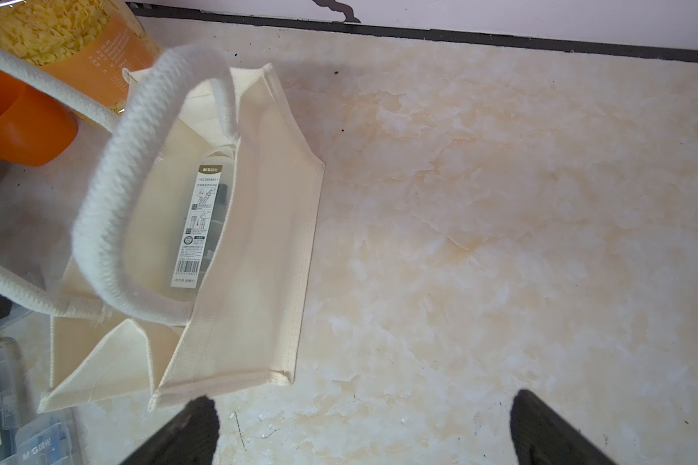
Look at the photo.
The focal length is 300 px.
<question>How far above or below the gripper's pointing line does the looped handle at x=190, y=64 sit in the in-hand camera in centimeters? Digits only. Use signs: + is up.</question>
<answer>+9.3</answer>
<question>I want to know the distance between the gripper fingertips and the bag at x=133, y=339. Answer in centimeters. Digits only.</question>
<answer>19.4</answer>
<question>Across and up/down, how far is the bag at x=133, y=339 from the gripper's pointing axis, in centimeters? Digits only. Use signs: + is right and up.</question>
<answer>-15.9, -5.9</answer>
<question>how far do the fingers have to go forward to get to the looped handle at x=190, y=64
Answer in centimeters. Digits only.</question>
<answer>5.8</answer>
